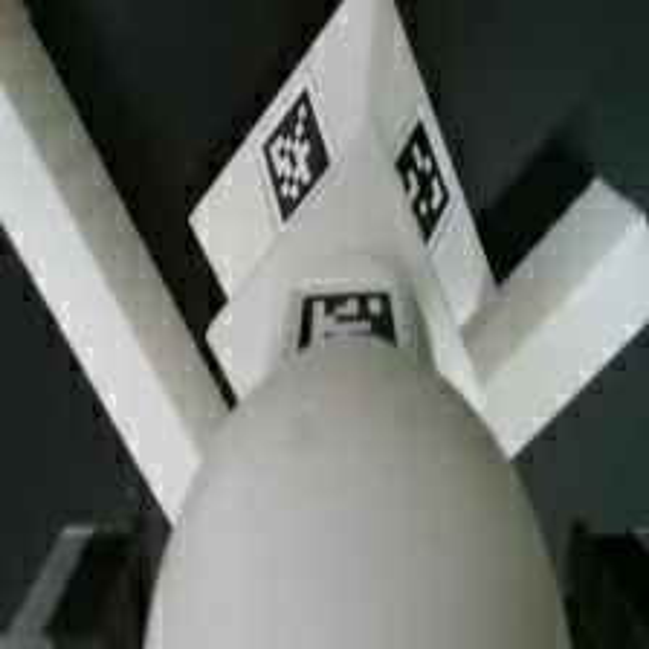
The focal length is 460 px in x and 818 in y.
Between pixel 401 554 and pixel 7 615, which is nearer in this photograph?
pixel 401 554

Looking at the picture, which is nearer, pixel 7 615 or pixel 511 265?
pixel 511 265

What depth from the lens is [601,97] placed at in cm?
17.0

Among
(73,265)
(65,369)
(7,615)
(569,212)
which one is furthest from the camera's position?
(7,615)

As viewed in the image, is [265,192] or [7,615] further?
[7,615]

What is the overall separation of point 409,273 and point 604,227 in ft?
0.282

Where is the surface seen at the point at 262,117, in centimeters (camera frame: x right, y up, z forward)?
(-2.5, 4.3, 17.3)

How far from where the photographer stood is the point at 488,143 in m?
0.174

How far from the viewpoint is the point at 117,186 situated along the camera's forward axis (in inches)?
7.07

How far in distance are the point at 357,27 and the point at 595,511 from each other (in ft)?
0.533

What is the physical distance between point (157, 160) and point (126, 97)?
0.055ft

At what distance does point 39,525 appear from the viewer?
0.215 metres

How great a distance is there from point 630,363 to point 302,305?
16.0cm

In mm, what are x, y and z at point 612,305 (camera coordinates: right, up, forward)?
(95, 3, 155)

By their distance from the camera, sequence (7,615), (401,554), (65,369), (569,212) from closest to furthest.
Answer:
1. (401,554)
2. (569,212)
3. (65,369)
4. (7,615)

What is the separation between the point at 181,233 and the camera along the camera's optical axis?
7.21 inches

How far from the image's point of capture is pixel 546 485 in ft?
0.677

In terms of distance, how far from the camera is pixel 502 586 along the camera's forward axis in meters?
0.049

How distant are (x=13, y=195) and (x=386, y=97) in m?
0.125

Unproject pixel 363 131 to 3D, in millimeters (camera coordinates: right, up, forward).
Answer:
(8, 26, 111)

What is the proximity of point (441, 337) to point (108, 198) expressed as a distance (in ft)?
0.418

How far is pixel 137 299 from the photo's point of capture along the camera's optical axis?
0.169 metres

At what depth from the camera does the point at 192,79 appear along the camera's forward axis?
17.1cm
